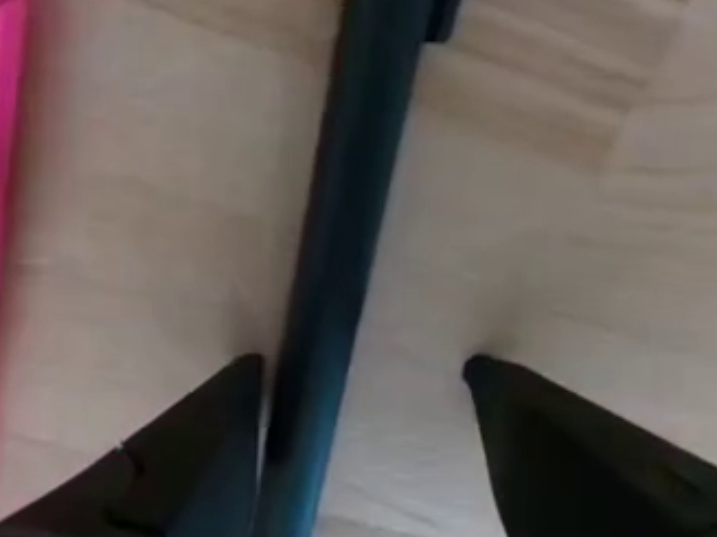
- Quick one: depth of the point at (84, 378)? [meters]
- 0.11 m
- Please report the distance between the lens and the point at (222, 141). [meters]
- 0.09 m
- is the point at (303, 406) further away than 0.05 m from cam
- yes
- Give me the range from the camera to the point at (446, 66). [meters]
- 0.09 m
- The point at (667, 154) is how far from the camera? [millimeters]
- 97 mm
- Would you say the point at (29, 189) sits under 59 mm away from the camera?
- no
